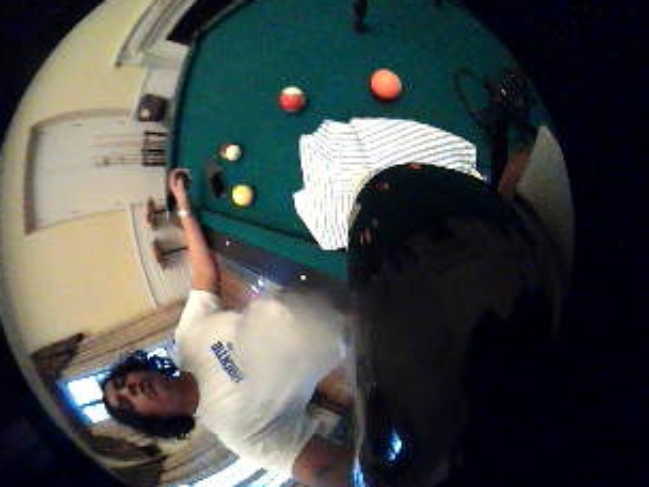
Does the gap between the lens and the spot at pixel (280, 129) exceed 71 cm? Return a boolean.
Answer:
false
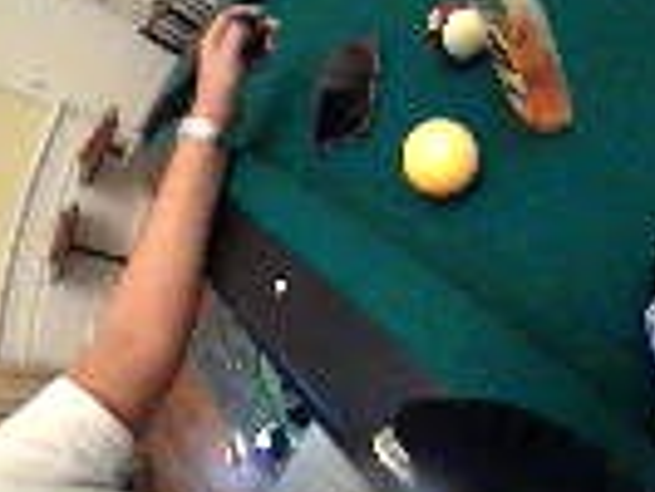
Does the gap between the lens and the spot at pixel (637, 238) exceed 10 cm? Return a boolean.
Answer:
true
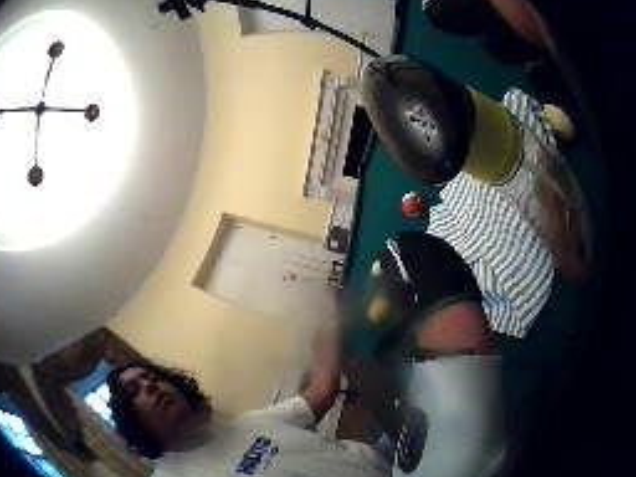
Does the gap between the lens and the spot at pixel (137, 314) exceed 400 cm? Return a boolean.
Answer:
false
